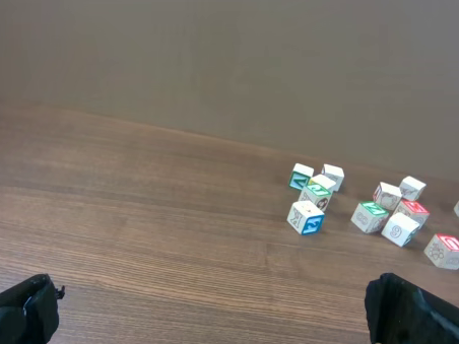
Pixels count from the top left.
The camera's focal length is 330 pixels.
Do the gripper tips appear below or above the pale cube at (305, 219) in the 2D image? below
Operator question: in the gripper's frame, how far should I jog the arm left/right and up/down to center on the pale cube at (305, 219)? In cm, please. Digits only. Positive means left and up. -10.8, -15.3
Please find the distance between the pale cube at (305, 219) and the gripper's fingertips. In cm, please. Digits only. 32.6
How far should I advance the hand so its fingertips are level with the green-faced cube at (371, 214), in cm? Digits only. 29.9
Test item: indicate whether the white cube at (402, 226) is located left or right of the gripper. right
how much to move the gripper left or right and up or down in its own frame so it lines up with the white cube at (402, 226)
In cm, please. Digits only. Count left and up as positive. -24.1, -17.5
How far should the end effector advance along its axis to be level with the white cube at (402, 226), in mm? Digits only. 283
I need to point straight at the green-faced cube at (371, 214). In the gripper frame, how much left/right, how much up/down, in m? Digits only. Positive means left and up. -0.205, -0.167
